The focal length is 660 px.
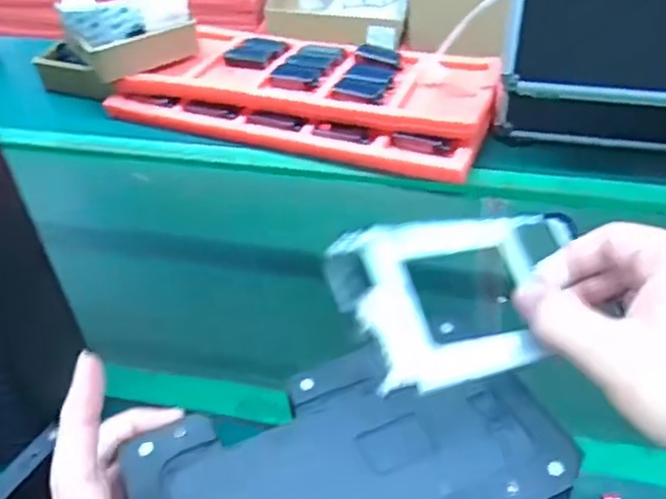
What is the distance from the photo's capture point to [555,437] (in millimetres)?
305

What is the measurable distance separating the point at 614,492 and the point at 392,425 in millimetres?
282

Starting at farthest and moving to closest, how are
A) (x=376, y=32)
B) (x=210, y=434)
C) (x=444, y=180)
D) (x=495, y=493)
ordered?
(x=376, y=32), (x=444, y=180), (x=210, y=434), (x=495, y=493)

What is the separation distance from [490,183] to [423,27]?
1075 millimetres

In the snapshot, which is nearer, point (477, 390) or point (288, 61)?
point (477, 390)

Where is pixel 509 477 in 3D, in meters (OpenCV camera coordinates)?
(0.077, 0.100, 0.290)

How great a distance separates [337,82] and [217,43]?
0.24m

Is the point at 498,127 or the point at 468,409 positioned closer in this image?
the point at 468,409

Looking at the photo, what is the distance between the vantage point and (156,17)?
1007 millimetres

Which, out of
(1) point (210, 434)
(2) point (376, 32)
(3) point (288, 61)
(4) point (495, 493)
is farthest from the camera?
(2) point (376, 32)

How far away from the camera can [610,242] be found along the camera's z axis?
310 mm

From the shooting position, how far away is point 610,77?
823mm

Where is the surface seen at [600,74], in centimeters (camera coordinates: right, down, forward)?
(33.4, -21.9, 82.8)

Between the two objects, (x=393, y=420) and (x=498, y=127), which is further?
(x=498, y=127)

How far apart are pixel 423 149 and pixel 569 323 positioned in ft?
1.94

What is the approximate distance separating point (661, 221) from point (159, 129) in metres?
0.69

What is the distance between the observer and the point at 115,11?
100.3 cm

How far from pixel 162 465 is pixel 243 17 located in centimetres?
189.1

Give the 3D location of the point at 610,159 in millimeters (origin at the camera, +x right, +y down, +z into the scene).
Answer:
(358, -116, 855)

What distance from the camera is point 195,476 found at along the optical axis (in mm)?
300

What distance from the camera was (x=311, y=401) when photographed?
32.8 cm

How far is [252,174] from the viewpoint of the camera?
855mm

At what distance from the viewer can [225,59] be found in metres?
1.04
